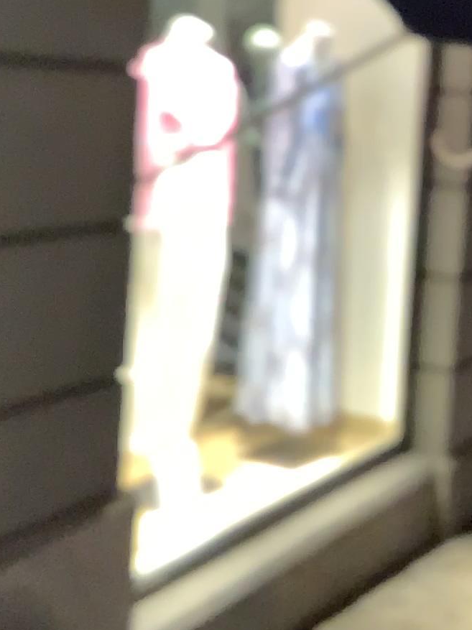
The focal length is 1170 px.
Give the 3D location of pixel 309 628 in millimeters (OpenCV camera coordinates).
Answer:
(265, 1103, 4282)

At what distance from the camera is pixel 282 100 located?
4.60 metres

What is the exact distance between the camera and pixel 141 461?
3.87 metres

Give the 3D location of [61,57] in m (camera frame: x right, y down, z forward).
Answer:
(-0.42, -0.61, 2.78)

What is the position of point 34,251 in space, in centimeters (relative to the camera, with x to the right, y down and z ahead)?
(-47, -15, 282)

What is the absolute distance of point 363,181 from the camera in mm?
4863

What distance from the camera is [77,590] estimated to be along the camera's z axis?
3.10 meters

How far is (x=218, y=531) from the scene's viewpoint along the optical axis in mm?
4048

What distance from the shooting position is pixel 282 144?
4.61 metres

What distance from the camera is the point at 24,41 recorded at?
2659mm

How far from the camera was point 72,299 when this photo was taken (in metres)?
2.96

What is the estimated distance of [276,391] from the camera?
4851 mm
